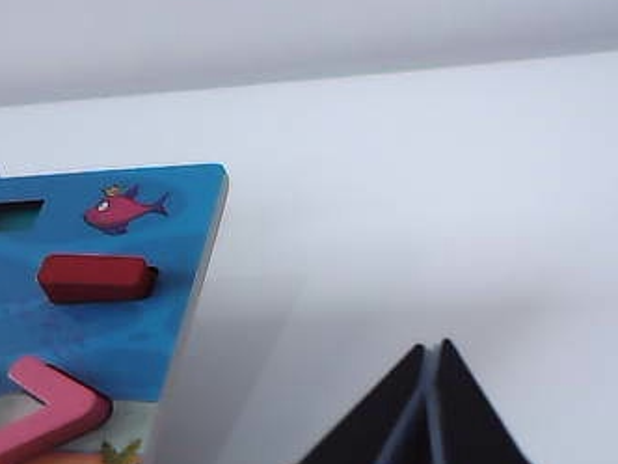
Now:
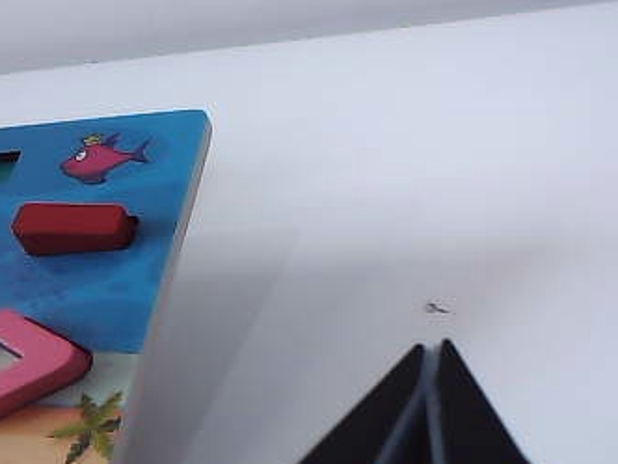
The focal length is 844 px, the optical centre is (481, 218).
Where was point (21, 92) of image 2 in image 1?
[33, 127]
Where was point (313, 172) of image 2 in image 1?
[320, 217]
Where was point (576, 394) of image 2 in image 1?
[574, 446]
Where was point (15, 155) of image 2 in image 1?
[39, 203]
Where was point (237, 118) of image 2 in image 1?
[243, 160]
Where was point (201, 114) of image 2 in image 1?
[219, 169]
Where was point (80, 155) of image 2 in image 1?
[102, 205]
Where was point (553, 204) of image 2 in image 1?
[553, 255]
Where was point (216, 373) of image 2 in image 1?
[227, 418]
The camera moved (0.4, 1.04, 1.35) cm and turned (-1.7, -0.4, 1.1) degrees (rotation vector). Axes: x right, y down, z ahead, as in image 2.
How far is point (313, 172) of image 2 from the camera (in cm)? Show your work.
Same point in image 1: (320, 217)
Lens distortion: small
With the camera's turn undone = (320, 217) rotated by (1.7, 0.4, -1.1) degrees = (326, 195)
Disparity in y = 195 − 172 = 23 px
Pixels from centre = 195 − 218 = -23 px
Depth = (focal length × move down − pixels from centre × move ahead) / disparity = (844 × 1.04 − (-23) × 1.35) / 23 = (877.76 − (-31.05)) / 23 = 908.81 / 23 = 39.5 cm
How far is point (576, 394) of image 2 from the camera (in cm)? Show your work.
Same point in image 1: (574, 446)
Lens distortion: small
With the camera's turn undone = (574, 446) rotated by (1.7, 0.4, -1.1) degrees = (583, 418)
Disparity in y = 418 − 394 = 24 px
Pixels from centre = 418 − 218 = 200 px
Depth = (focal length × move down − pixels from centre × move ahead) / disparity = (844 × 1.04 − 200 × 1.35) / 24 = (877.76 − 270) / 24 = 607.76 / 24 = 25.3 cm
